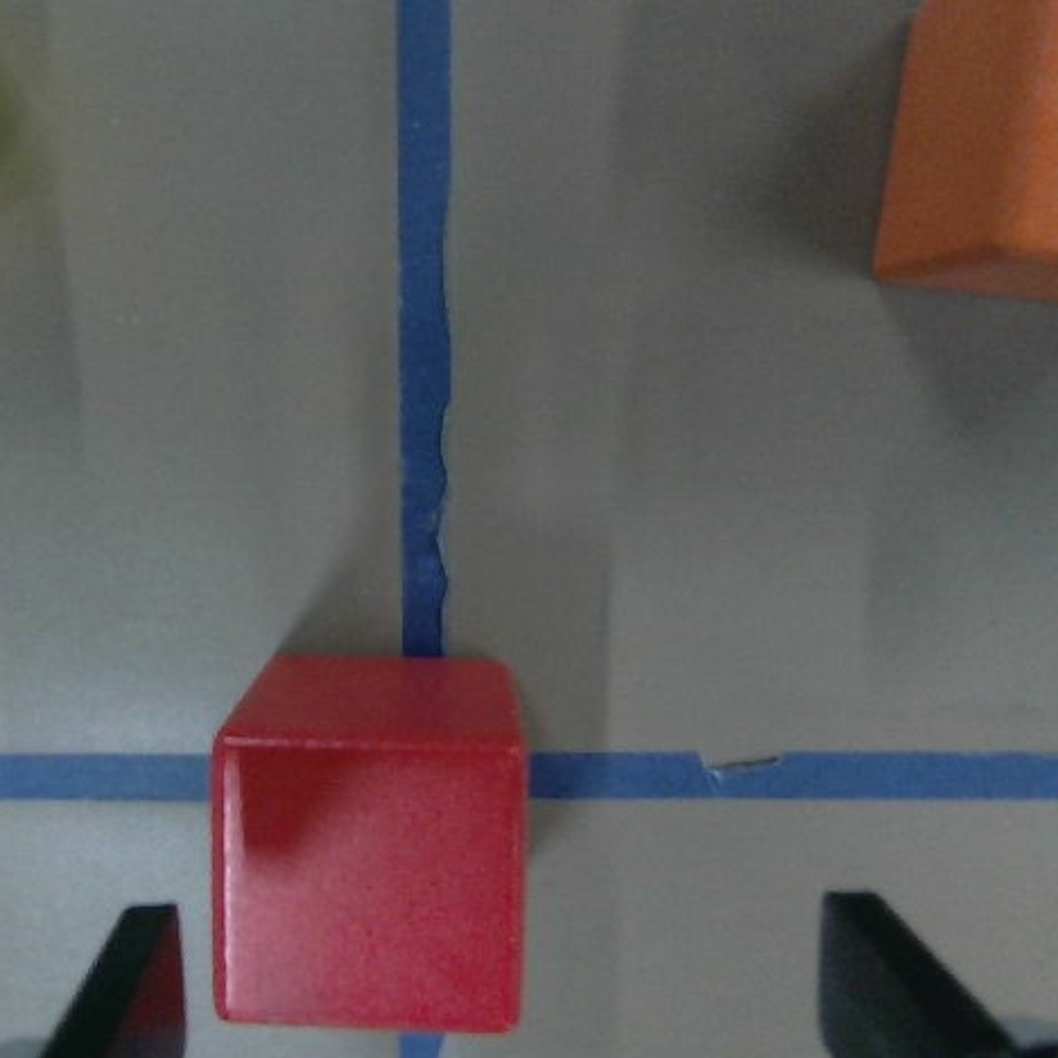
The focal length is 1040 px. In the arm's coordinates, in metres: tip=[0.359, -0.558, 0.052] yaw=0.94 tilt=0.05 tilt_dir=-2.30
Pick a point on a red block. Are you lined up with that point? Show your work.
Red block: at (369, 801)
Going straight down, the gripper lands at: (495, 915)
Offset right in the image ~ -0.019 m
Offset up in the image ~ 0.019 m
Image right, in the arm's axes = (cos(yaw), sin(yaw)) = (cos(0.94), sin(0.94)) = (0.590, 0.808)
Image up, in the arm's axes = (-sin(yaw), cos(yaw)) = (-0.808, 0.590)
Move = offset right * image right + offset up * image up = -0.019 * (0.590, 0.808) + 0.019 * (-0.808, 0.590) = (-0.027, -0.004) m
New position = tip + move = (0.359, -0.558) + (-0.027, -0.004) = (0.332, -0.562) m
Length of the move = sqrt((-0.027)**2 + (-0.004)**2) = 0.027 m
Lined up (within 0.02 m)? 0.027 >= 0.02, so no
